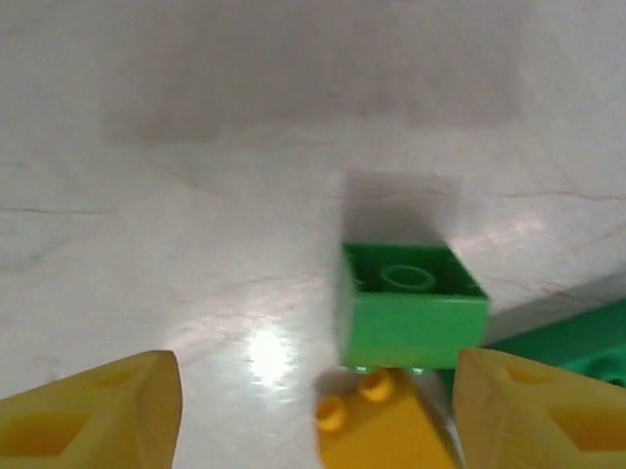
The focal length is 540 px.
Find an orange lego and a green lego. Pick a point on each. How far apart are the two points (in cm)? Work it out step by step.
Orange lego: pixel (385, 454), depth ≈ 14.1 cm
Green lego: pixel (410, 306), depth ≈ 12.6 cm
Difference across the image ≈ 4.3 cm
Depth difference = 14.1 − 12.6 = 1.5 cm
Total distance = √(difference across the image² + depth difference²) = √(4.3² + 1.5²) = 4.6 cm
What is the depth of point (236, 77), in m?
0.138
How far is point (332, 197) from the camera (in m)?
0.147
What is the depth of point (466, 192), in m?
0.149
